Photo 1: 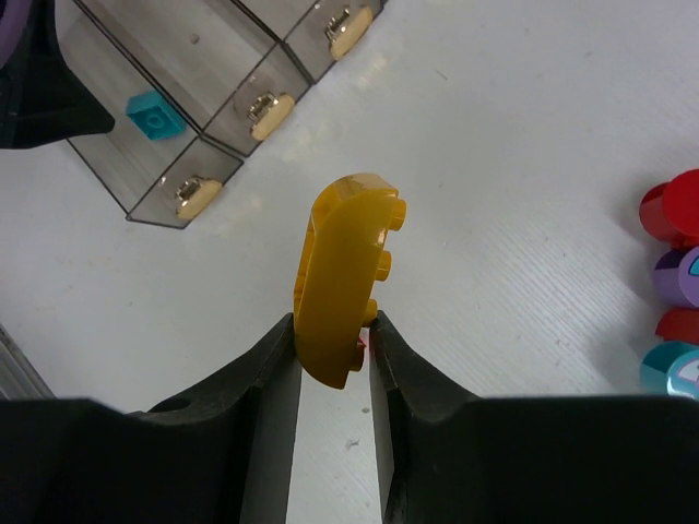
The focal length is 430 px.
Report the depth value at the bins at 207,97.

approx. 14.0 in

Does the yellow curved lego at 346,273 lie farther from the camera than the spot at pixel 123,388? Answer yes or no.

no

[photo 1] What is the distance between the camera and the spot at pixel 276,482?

approx. 3.7 in

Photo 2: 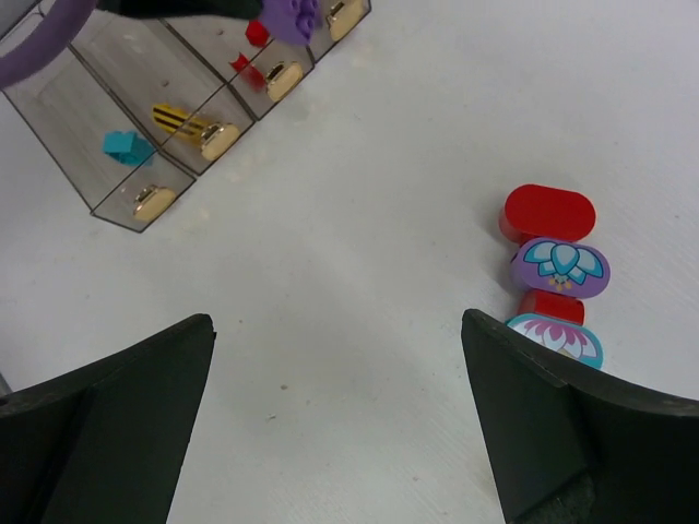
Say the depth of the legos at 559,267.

approx. 11.9 in

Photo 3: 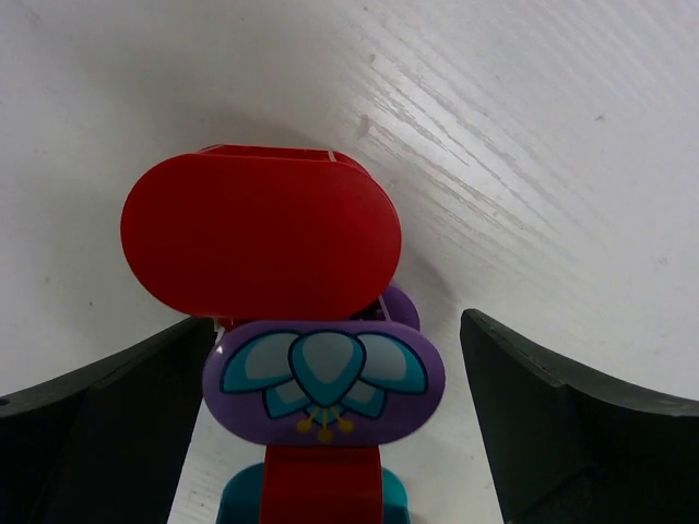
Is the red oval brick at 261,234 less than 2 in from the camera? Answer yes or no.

no

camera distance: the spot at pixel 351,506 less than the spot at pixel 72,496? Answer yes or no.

no

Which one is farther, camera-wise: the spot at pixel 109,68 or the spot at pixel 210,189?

the spot at pixel 109,68

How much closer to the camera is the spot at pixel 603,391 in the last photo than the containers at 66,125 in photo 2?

15.1 in

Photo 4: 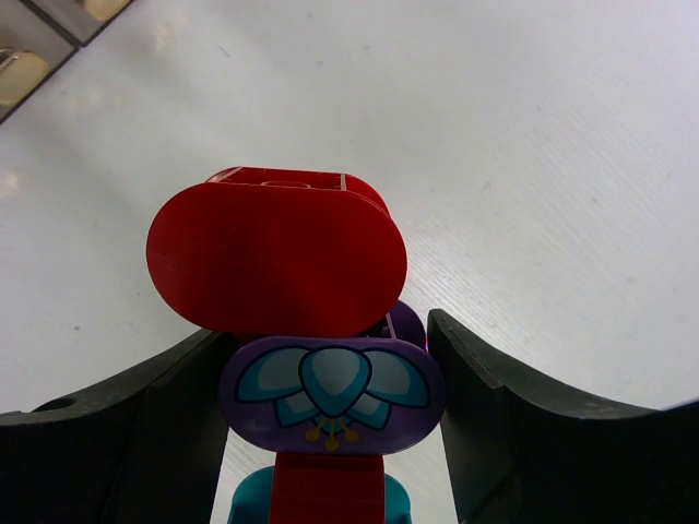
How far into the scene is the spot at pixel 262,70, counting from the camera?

approx. 11.7 in

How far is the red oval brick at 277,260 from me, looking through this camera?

approx. 4.0 in

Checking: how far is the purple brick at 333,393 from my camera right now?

approx. 4.5 in

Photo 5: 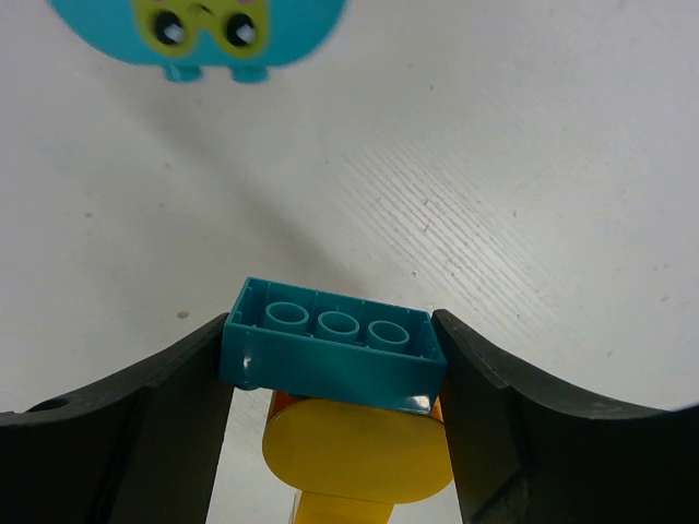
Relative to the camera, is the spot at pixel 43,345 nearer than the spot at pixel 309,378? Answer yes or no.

no

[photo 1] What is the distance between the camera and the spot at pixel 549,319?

approx. 11.4 in

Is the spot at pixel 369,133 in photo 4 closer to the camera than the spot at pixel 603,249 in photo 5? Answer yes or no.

no

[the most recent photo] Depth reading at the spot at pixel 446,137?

approx. 9.0 in

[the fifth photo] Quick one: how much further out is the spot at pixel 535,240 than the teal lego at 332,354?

approx. 4.7 in

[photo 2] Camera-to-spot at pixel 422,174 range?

approx. 15.0 in

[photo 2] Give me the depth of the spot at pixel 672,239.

approx. 13.2 in

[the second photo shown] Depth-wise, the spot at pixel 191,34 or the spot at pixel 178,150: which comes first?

the spot at pixel 178,150

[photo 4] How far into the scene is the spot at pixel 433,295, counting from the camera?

approx. 11.8 in

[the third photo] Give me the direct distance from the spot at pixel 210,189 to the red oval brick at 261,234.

approx. 0.6 in

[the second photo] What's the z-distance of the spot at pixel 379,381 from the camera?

approx. 14.0 in

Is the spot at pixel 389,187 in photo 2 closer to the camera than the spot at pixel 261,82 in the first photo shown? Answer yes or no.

no

